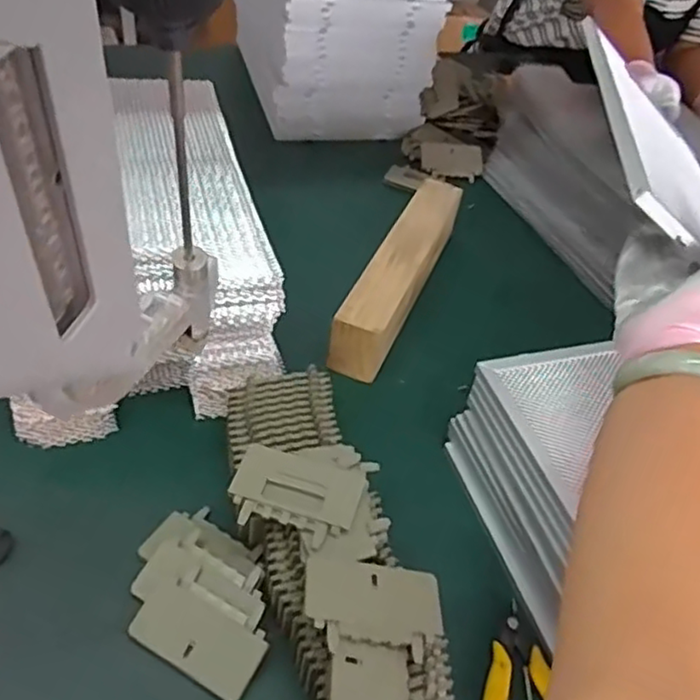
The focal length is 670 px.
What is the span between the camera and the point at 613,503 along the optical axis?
32.5cm

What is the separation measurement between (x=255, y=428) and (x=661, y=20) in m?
1.117

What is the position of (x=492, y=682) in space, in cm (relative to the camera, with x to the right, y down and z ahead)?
(9.3, 21.7, 43.6)

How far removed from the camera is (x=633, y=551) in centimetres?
30.3

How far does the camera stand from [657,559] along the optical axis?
292 mm

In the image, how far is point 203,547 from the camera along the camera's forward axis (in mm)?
470

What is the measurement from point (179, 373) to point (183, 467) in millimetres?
95

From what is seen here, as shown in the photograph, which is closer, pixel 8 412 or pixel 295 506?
pixel 295 506

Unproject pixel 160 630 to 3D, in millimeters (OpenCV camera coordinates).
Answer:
(-123, 182, 435)

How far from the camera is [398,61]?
87.9 centimetres

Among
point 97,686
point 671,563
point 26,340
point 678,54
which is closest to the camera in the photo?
point 26,340

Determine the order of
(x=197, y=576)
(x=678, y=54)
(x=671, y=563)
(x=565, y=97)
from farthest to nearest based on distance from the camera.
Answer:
(x=678, y=54), (x=565, y=97), (x=197, y=576), (x=671, y=563)

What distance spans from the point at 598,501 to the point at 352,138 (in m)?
0.726

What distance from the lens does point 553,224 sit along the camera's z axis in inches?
32.92

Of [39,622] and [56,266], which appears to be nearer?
[56,266]

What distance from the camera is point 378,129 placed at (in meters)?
0.945

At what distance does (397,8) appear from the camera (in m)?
0.829

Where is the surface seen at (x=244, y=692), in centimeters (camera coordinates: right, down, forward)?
(-6.6, 21.4, 41.8)

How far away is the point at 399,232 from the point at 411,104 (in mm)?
322

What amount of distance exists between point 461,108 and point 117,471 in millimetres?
696

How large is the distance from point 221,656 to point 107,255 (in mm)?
352

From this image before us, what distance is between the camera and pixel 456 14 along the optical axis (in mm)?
2499

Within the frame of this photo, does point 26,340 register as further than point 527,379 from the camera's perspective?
No
